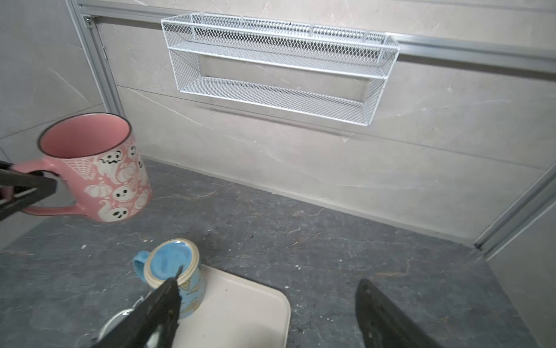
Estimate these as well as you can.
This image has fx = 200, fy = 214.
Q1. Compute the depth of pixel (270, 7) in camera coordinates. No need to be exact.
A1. Roughly 433 millimeters from the viewpoint.

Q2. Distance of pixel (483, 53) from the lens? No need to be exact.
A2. It's about 385 millimeters away.

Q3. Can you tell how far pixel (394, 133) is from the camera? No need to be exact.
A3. About 517 millimeters from the camera.

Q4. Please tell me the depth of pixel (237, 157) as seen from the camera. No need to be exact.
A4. It's roughly 666 millimeters from the lens.

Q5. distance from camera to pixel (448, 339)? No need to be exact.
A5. 403 millimeters.

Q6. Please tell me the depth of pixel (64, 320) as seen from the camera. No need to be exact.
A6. I'd estimate 340 millimeters.

